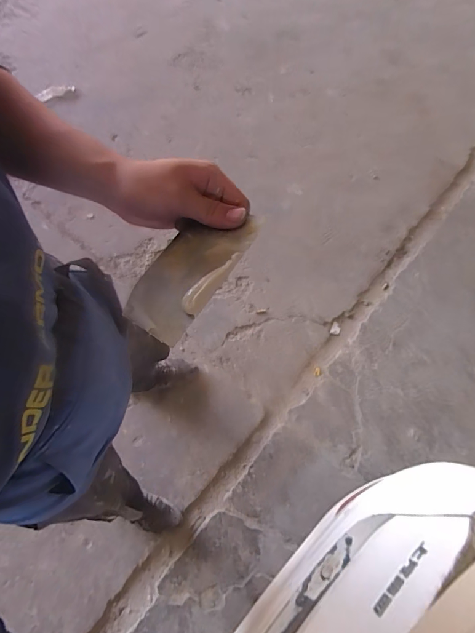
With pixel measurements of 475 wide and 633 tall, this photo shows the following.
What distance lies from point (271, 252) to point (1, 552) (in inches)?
62.47

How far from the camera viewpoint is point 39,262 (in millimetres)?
334

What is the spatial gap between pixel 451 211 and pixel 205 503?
6.259 ft

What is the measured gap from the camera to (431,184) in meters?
2.095

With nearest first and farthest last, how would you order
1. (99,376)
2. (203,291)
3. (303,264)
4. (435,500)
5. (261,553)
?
(203,291) < (99,376) < (435,500) < (261,553) < (303,264)

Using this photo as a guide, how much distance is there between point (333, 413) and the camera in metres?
1.516

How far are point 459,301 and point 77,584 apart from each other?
1.945 metres

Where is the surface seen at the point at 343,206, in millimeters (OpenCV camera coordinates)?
(555, -584, 1966)

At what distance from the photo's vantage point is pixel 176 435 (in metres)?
1.464

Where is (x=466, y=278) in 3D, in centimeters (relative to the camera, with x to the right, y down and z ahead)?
(110.7, -18.5, 184.3)

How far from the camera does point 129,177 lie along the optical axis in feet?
1.060

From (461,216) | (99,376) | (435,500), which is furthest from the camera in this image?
(461,216)

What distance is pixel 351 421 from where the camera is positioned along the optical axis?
150.1 centimetres

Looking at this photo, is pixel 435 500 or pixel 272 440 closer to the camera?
pixel 435 500

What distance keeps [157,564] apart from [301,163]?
6.648ft

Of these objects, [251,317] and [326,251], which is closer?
[251,317]

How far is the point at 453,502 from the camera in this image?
2.705 feet

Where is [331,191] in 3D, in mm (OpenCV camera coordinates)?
(498, -672, 1992)

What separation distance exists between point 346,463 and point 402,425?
279 mm

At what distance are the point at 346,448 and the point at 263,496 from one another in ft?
1.209

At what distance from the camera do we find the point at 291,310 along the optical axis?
1692 millimetres

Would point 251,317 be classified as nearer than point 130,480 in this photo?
No

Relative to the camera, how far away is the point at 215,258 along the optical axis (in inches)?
12.71
